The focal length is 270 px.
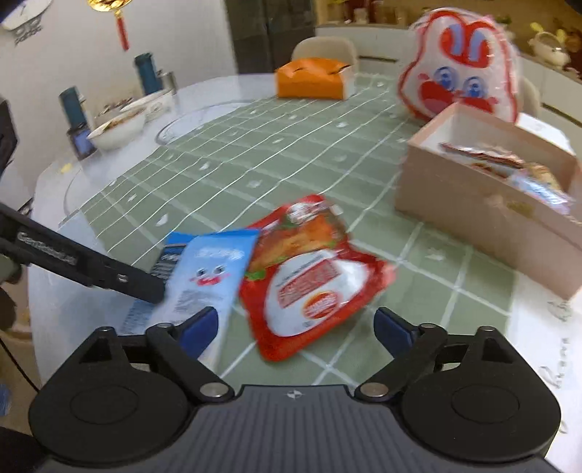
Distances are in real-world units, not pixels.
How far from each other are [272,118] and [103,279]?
0.42 meters

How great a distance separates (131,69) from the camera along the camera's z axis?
1.25 meters

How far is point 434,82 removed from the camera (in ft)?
1.02

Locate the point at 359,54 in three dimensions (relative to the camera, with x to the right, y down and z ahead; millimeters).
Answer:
(353, -1041, 1167)

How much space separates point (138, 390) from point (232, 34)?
2315 mm

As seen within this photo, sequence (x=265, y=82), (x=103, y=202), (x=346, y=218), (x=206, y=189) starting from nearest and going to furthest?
(x=346, y=218)
(x=206, y=189)
(x=103, y=202)
(x=265, y=82)

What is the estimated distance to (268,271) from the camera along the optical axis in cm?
18.9

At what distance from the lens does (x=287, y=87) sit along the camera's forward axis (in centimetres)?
51.0

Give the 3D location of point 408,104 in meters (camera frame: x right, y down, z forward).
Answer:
(0.183, -0.226, 0.363)

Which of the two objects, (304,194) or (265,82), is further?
(265,82)

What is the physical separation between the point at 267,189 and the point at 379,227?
12.4cm

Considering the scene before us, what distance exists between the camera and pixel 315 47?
1.15m

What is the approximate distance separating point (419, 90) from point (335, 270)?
0.35 meters

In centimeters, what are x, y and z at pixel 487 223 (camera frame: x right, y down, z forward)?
(15.5, -1.8, 17.6)

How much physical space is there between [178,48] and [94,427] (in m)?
2.11

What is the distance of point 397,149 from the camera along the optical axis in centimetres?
32.3

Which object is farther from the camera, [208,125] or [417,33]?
[208,125]

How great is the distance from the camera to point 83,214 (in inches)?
12.63

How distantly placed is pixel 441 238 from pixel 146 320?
0.804ft

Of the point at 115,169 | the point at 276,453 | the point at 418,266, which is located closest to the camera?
the point at 276,453

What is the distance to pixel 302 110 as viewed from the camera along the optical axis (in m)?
0.47

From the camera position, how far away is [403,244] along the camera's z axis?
0.680ft

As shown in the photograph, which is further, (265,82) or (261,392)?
(265,82)
